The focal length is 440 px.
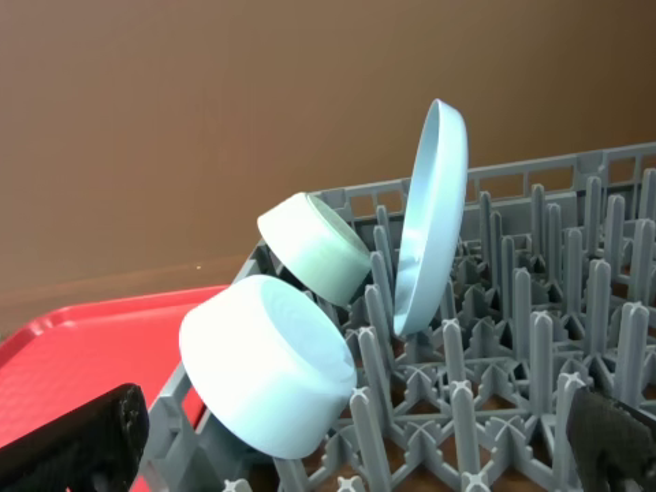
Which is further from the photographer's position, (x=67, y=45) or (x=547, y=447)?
(x=67, y=45)

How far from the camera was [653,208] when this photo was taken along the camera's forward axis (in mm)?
430

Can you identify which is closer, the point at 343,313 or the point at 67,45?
the point at 343,313

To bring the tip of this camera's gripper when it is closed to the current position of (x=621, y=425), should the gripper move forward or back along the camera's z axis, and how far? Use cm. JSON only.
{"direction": "back", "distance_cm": 2.1}

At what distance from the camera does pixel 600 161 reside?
461 mm

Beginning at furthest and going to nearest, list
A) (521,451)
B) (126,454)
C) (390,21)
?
(390,21)
(521,451)
(126,454)

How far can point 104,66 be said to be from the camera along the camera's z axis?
579mm

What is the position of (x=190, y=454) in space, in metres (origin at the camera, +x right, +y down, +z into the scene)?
(-0.077, 0.118, 0.256)

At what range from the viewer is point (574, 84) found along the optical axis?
53.1 cm

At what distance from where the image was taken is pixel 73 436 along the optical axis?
0.074 meters

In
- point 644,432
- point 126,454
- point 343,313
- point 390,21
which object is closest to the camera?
point 644,432

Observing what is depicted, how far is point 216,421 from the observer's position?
0.930 feet

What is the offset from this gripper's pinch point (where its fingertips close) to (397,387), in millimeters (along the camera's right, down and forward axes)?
(49, 77, 253)

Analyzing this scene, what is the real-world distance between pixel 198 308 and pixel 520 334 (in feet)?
0.753

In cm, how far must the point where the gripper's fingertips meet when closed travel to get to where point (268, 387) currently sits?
15.3

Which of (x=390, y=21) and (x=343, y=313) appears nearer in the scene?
(x=343, y=313)

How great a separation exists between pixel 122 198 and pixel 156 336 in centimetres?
24.4

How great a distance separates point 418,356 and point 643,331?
171 mm

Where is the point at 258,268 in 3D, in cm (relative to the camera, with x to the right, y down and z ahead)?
(-6.0, 2.0, 39.6)

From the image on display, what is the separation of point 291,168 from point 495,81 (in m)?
0.287

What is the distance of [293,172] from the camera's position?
2.011 feet

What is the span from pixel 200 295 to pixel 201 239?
13.7 cm

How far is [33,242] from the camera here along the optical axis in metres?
0.698

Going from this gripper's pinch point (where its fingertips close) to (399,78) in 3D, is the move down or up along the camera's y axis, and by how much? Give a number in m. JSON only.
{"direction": "up", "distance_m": 0.245}

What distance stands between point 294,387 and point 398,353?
0.167m

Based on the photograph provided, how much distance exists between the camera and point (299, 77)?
0.561 metres

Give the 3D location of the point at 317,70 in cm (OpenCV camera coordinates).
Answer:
(-1.2, -22.0, 55.5)
